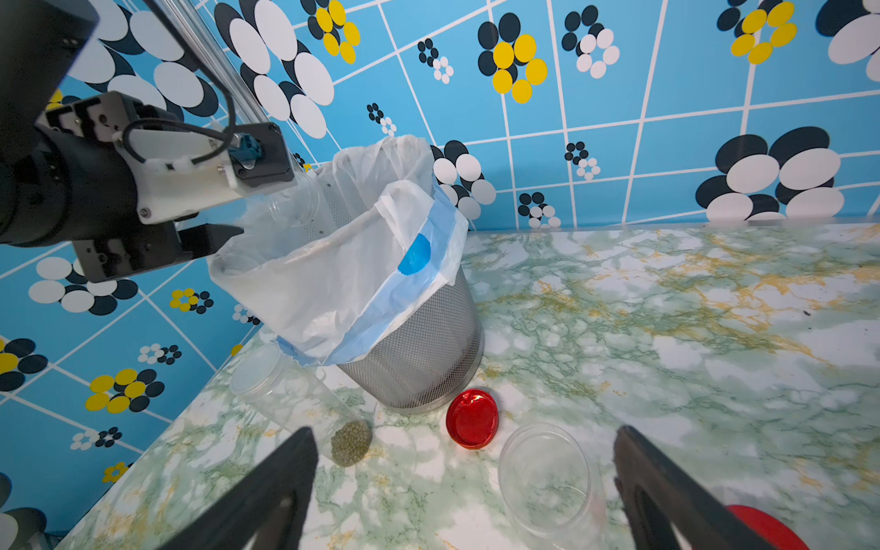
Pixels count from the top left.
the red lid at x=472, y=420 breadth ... 2.5 in.
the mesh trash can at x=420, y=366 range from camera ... 14.5 in.
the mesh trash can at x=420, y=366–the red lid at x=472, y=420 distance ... 3.5 in.
